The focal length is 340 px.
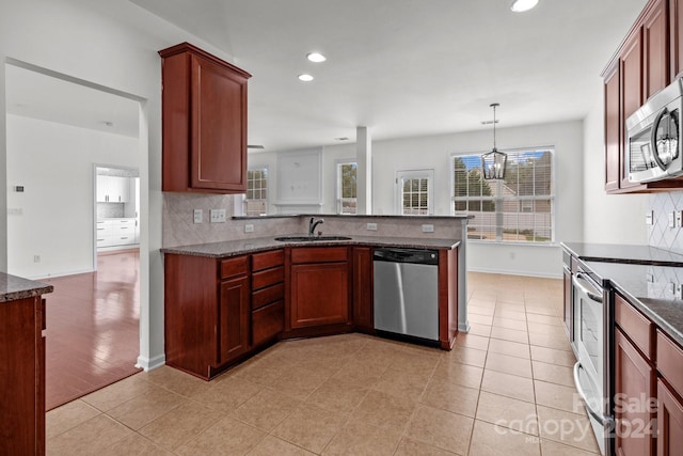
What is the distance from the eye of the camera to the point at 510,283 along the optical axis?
5.50m

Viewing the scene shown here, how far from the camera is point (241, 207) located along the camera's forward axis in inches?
151

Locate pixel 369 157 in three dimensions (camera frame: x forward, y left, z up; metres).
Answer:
(6.14, -0.52, 1.28)

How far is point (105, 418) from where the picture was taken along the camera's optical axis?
1.95 m

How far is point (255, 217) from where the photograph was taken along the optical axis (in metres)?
3.51

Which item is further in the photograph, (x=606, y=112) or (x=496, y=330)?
(x=496, y=330)

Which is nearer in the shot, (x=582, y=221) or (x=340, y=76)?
(x=340, y=76)

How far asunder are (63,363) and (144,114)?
2002 mm

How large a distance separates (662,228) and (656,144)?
1545 millimetres

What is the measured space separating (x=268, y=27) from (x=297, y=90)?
5.11 ft

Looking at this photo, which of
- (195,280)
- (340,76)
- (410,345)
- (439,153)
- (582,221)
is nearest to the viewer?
(195,280)

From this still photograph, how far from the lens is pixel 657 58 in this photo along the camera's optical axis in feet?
6.17

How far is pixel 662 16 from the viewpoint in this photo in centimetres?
183

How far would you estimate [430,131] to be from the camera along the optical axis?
6.50 meters

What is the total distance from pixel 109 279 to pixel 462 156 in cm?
667

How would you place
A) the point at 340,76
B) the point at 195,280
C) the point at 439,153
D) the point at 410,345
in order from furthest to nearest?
the point at 439,153 → the point at 340,76 → the point at 410,345 → the point at 195,280

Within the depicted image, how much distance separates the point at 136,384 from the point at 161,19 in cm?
272

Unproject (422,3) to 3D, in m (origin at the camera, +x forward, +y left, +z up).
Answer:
(2.48, -0.59, 1.65)

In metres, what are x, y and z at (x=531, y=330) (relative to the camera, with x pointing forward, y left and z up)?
(3.38, -1.91, -1.03)

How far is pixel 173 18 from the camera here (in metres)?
2.62

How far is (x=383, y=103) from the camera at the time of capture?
4789 millimetres

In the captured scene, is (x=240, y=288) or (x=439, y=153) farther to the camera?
(x=439, y=153)

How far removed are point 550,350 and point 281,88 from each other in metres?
4.04
